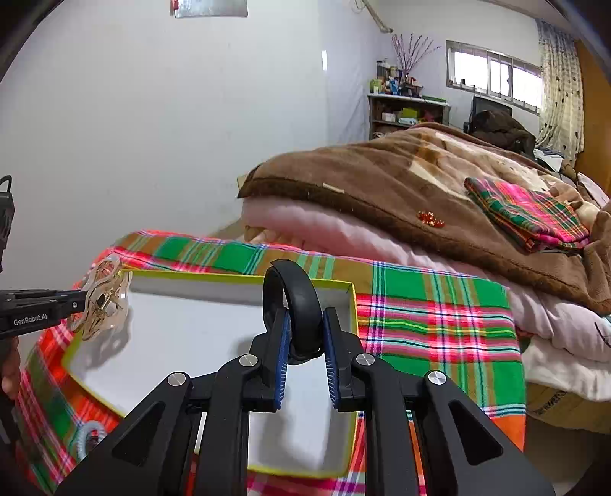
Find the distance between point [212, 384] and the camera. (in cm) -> Somewhere near 6.6 cm.
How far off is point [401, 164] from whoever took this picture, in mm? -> About 492 mm.
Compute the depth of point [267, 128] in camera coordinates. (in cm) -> Estimated at 111.5 cm.
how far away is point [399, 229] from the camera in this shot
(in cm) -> Around 33.7 cm.
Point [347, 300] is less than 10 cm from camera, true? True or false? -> False
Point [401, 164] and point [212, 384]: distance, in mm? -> approx 563 mm
